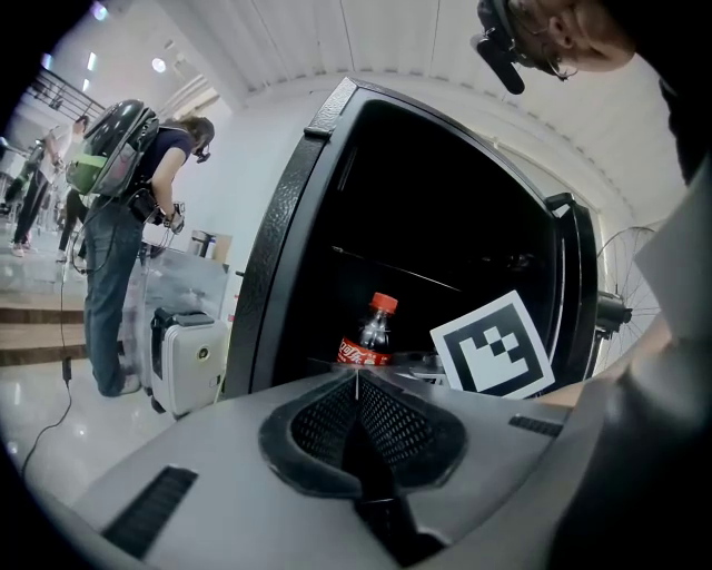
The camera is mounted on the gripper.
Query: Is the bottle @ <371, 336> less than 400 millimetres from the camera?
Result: Yes
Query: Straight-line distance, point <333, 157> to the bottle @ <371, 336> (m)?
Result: roughly 0.155 metres
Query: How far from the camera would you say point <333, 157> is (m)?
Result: Roughly 0.103 metres from the viewpoint.
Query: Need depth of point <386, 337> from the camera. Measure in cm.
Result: Roughly 16.3 centimetres from the viewpoint.
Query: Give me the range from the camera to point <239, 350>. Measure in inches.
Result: The depth is 3.5 inches.
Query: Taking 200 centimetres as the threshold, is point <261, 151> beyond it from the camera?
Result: No
